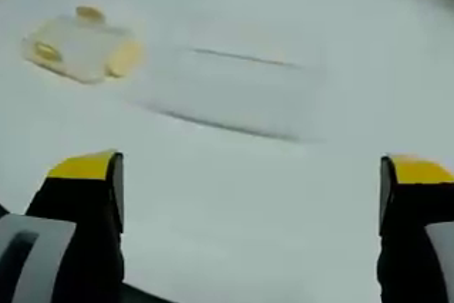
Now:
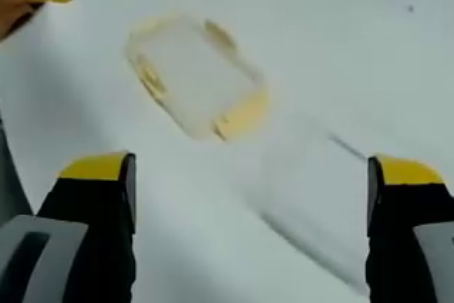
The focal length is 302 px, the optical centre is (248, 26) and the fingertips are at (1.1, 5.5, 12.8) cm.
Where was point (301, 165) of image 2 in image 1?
[181, 73]
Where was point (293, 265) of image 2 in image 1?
[205, 136]
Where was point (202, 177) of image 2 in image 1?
[108, 105]
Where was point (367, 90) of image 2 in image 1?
[219, 18]
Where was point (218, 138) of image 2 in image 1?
[112, 78]
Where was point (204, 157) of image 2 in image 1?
[104, 93]
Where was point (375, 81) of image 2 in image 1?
[223, 12]
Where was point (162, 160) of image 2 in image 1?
[74, 105]
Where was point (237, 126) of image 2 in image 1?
[123, 66]
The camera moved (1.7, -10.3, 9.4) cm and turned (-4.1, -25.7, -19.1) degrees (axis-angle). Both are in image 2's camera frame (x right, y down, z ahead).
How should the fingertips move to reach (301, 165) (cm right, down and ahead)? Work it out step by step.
Match in image 1: (181, 73)
Lens distortion: too large to triangulate
Estimated depth ≈ 25.4 cm
Right of the camera ≈ 4.9 cm
Down from the camera ≈ 12.9 cm
From the fingertips = (right, down, depth) − fingertips = (4.9, 12.9, 25.4) − (1.1, 5.5, 12.8) = (3.8, 7.4, 12.6) cm
If I closed now, would that point be between the fingertips? no
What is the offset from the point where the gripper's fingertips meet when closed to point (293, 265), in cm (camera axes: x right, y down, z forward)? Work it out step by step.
Match in image 1: (205, 136)
Lens distortion: too large to triangulate
Estimated depth ≈ 18.0 cm
Right of the camera ≈ 3.6 cm
Down from the camera ≈ 18.9 cm
From the fingertips = (right, down, depth) − fingertips = (3.6, 18.9, 18.0) − (1.1, 5.5, 12.8) = (2.5, 13.4, 5.2) cm
If I closed now, would that point be between the fingertips? no
